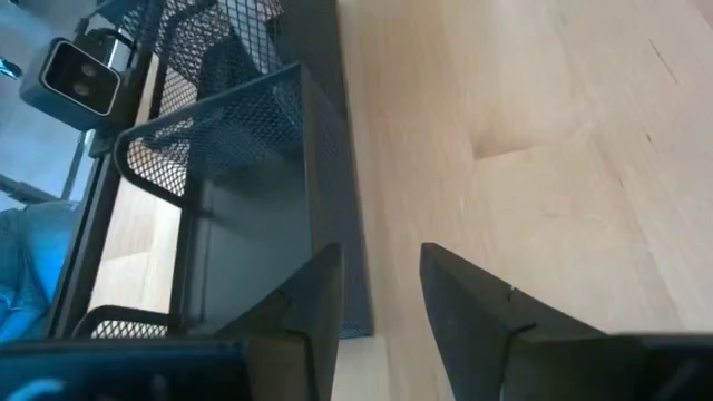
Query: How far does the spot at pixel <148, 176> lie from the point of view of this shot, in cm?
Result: 17.9 cm
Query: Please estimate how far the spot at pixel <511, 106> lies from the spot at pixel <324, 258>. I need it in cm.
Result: 11.5 cm
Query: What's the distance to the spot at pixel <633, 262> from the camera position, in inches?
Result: 4.7 in
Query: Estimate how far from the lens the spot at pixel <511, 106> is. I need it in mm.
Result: 158 mm
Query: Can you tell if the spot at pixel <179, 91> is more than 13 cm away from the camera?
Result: yes
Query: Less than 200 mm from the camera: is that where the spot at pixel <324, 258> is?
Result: yes
